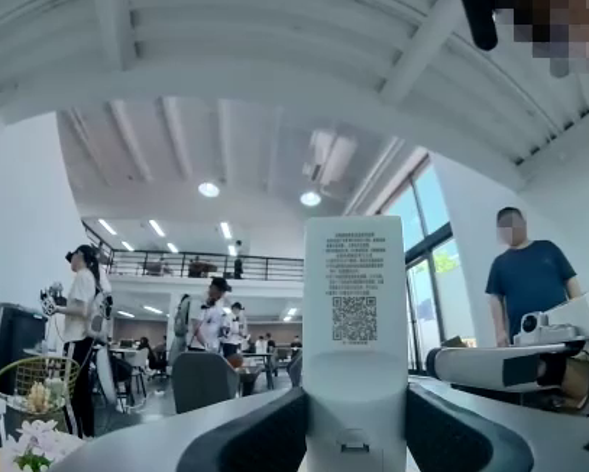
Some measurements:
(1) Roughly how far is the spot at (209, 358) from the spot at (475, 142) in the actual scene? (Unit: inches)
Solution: 113.6 inches.
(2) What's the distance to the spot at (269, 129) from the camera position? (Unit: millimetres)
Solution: 5390 millimetres.
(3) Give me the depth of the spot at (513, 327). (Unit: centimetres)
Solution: 82.0 centimetres.
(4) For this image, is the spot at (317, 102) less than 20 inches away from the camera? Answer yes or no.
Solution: No.
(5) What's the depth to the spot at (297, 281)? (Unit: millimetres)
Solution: 6649 millimetres.
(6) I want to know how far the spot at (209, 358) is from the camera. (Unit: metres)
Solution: 1.229 metres.
